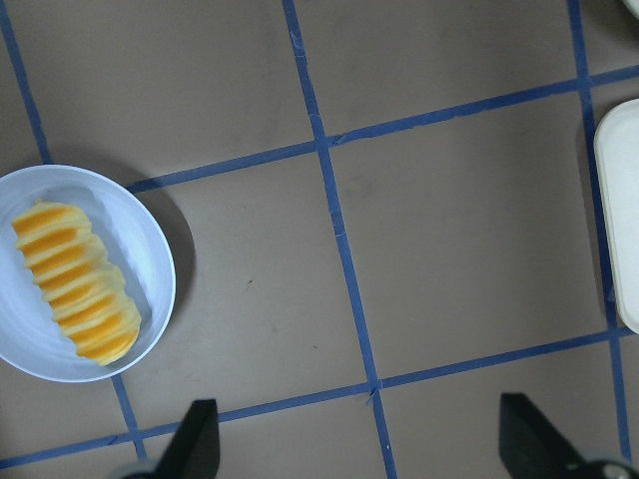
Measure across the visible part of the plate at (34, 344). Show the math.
Physical size ≈ 19.5 cm
Opposite edges: (87, 171), (87, 380)
Size in pixels = 380 - 171 = 209 px
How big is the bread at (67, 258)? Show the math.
Physical size ≈ 15.1 cm
Opposite edges: (37, 202), (120, 356)
Size in pixels = √((120 - 37)² + (356 - 202)²) = 175 px
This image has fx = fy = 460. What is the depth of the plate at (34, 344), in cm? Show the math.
Distance from the camera = focal length · physical size / size in pixels = 460 · 19.5 / 209 = 42.9 cm
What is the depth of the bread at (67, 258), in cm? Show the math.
Distance from the camera = focal length · physical size / size in pixels = 460 · 15.1 / 175 = 39.7 cm
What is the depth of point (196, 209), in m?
0.429
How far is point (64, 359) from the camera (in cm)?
44.4
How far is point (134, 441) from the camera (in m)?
0.470
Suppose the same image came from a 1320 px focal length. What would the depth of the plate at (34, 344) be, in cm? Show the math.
Distance from the camera = focal length · physical size / size in pixels = 1320 · 19.5 / 209 = 123.2 cm
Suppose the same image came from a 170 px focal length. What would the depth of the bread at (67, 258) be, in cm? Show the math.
Distance from the camera = focal length · physical size / size in pixels = 170 · 15.1 / 175 = 14.7 cm
